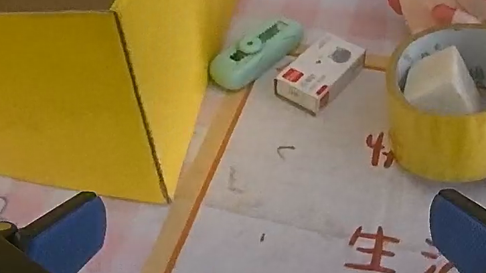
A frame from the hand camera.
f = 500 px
Suppose a light puff of air blows the green tape dispenser slightly toward the camera's left. Do the green tape dispenser and the yellow tape roll end up further apart or closer together?
Answer: further apart
Which side of the yellow tape roll is the midpoint between the yellow tape roll and the green tape dispenser, left or right?
Answer: left
